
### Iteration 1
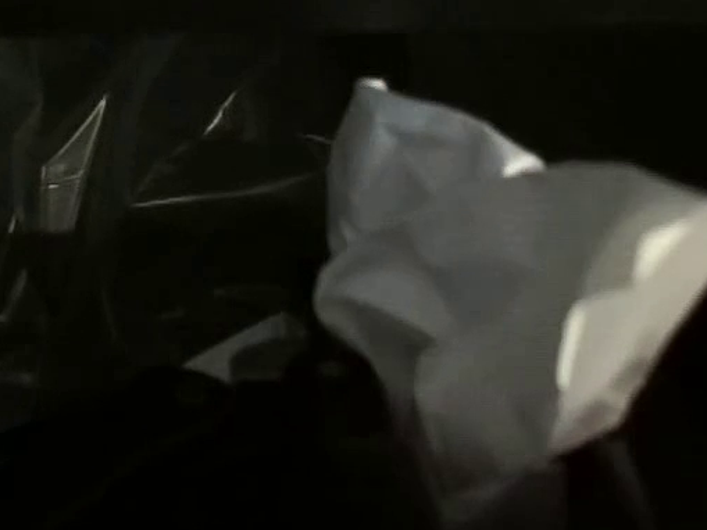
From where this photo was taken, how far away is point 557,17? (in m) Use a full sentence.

Point 557,17 is at a depth of 0.130m.


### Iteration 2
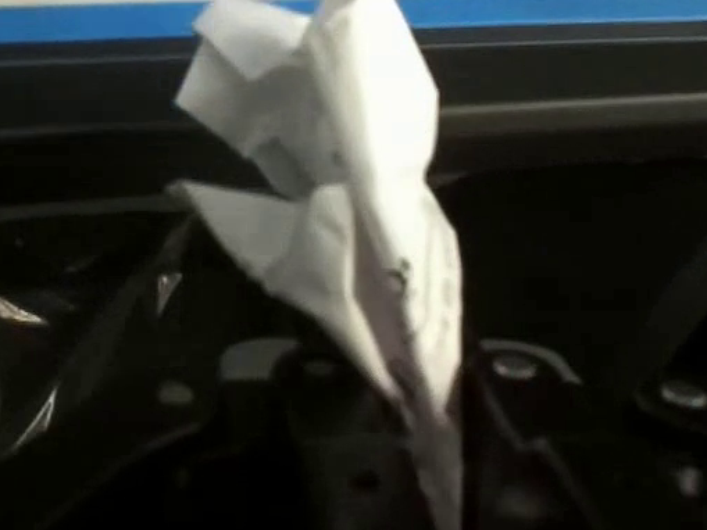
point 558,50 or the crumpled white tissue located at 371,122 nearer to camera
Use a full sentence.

In this photo, of point 558,50 and the crumpled white tissue located at 371,122, the one closer to the camera is the crumpled white tissue located at 371,122.

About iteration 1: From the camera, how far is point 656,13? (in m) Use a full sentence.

In camera coordinates, point 656,13 has a depth of 0.135m.

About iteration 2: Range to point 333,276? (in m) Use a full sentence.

Looking through the camera, point 333,276 is about 0.135m away.

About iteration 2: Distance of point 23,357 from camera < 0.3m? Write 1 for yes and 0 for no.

0

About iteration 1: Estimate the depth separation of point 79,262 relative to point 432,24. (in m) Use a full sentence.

The extra depth of point 79,262 over point 432,24 is 0.345m.

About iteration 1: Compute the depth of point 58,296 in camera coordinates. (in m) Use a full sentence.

From the lens, point 58,296 is about 0.465m away.

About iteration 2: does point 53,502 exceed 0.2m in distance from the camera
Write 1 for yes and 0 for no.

0

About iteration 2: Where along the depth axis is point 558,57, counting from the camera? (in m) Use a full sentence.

The range from the camera to point 558,57 is 0.228m.

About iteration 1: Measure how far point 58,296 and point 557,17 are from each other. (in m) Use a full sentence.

distance from point 58,296 to point 557,17 is roughly 0.375m

